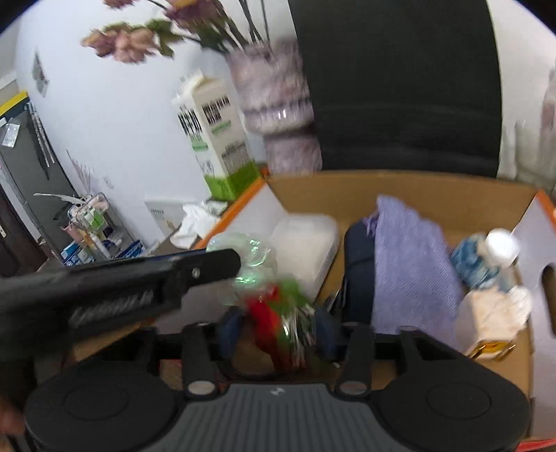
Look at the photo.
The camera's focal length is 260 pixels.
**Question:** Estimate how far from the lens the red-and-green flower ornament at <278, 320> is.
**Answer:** Around 5.3 inches.

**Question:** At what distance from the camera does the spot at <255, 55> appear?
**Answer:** 11.2 inches, roughly.

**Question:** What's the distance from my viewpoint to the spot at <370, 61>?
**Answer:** It's roughly 9.2 inches from the lens.

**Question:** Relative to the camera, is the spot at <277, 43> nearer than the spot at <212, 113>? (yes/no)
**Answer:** yes

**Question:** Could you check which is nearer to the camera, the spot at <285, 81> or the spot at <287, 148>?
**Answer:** It's the spot at <285, 81>.

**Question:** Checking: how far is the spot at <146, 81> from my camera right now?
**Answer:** Roughly 22.1 inches from the viewpoint.

